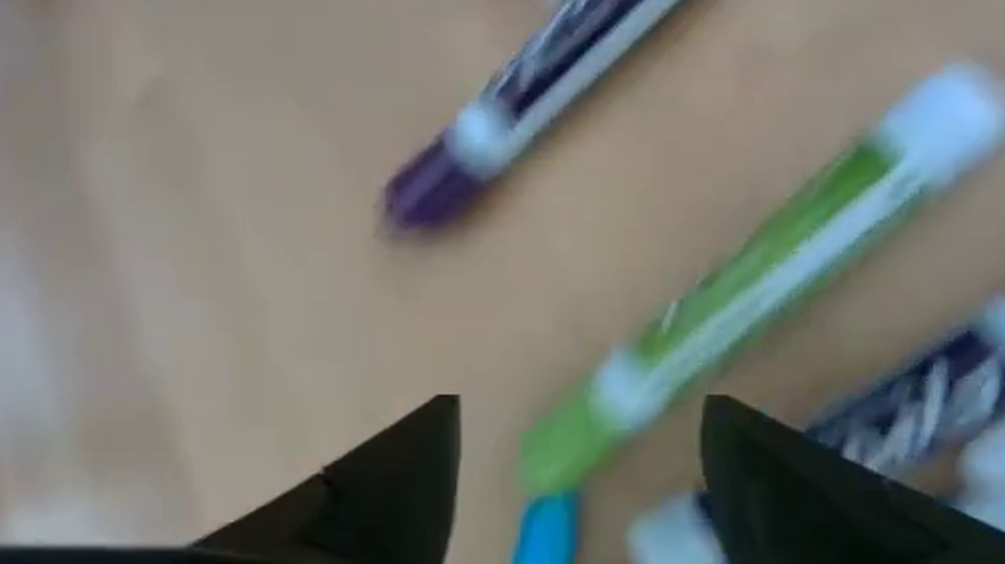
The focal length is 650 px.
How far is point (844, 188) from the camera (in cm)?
13.5
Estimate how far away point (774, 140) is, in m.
0.16
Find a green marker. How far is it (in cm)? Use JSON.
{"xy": [758, 276], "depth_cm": 13.9}
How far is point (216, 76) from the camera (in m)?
0.23
